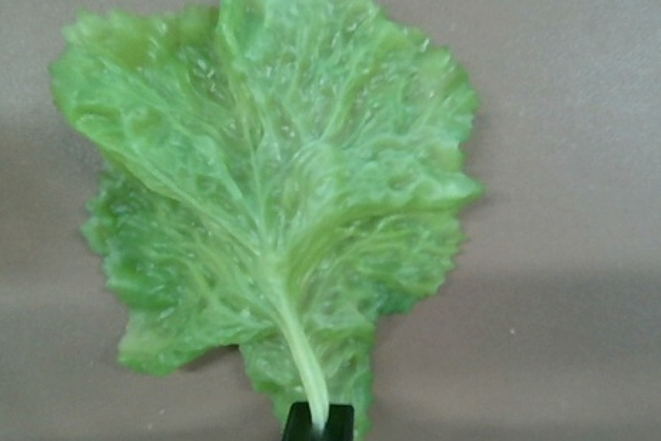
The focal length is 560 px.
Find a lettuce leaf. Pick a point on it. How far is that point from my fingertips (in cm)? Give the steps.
Where the fingertips would meet: pixel (324, 439), depth ≈ 16.4 cm
Lettuce leaf: pixel (279, 128), depth ≈ 15.2 cm
Ahead = object depth - fingertip depth = 15.2 - 16.4 = -1.2 cm
Right of the fingertips ≈ -1.2 cm
Down from the fingertips ≈ -9.0 cm
Distance = sqrt(ahead^2 + right^2 + down^2) = sqrt((-1.2)^2 + (-1.2)^2 + (-9.0)^2) = 9.2 cm
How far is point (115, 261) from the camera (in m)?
0.16
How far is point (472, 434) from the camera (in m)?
0.17
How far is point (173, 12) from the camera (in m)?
0.16
